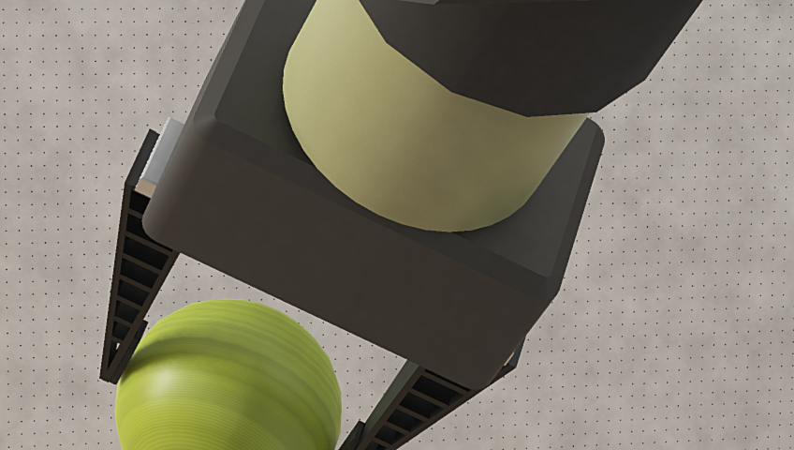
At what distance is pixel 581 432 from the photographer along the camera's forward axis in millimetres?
2877

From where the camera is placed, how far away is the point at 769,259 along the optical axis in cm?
290.1

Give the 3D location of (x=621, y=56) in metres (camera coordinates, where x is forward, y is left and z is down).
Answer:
(0.527, -0.045, -0.033)

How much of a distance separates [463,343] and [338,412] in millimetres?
103

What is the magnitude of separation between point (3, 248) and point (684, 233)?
735mm

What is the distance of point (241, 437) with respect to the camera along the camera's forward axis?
67.9 centimetres

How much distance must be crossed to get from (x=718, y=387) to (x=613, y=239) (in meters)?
0.208

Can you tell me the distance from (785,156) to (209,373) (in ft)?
7.419

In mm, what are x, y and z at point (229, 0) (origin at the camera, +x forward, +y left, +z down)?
(2723, 172, -231)

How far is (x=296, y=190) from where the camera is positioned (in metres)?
0.581

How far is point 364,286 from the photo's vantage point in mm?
599

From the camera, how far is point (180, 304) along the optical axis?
2.754 metres

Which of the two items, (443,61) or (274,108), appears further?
(274,108)

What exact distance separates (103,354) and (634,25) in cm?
22.2

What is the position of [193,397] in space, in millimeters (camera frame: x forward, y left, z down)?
(679, 52, 44)

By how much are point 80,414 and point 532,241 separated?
86.33 inches

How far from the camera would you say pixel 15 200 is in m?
2.699

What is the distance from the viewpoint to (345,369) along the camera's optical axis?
280.5cm

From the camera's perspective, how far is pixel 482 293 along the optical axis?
59.0cm

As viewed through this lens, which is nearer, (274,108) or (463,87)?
(463,87)
